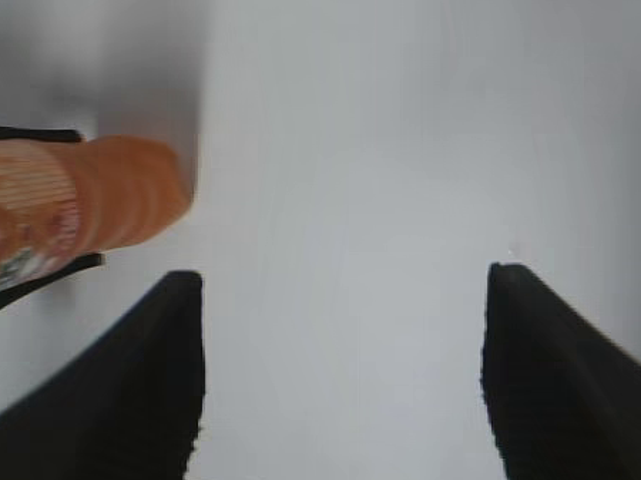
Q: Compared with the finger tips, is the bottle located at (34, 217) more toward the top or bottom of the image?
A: top
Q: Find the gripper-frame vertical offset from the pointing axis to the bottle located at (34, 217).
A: down: 0.050 metres
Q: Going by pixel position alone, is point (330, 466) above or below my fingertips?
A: below
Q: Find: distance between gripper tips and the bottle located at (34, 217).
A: 0.185 metres
